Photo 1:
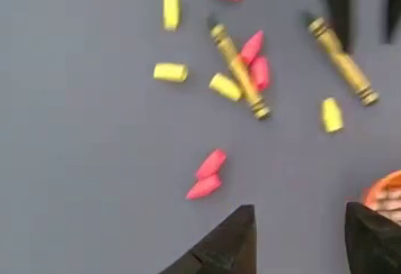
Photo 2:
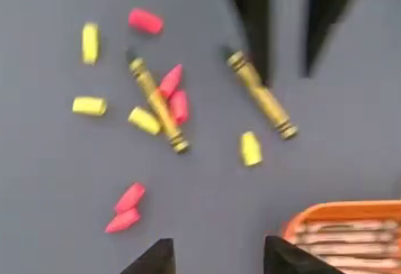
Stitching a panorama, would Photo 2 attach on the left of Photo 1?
No
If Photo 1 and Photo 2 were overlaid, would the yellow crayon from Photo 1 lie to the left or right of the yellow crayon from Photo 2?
Right
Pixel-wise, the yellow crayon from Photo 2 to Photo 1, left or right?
Right
